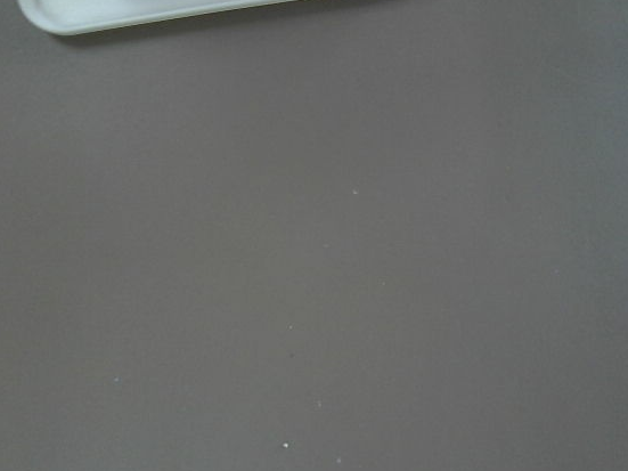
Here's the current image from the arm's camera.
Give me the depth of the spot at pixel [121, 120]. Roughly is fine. I'd say 38 cm.
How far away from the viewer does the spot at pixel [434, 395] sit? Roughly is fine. 35 cm from the camera.
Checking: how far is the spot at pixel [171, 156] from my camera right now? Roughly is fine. About 38 cm.
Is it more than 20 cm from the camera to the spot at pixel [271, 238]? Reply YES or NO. YES
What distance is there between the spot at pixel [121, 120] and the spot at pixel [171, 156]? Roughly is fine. About 5 cm.
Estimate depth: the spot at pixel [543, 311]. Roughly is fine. The depth is 35 cm.
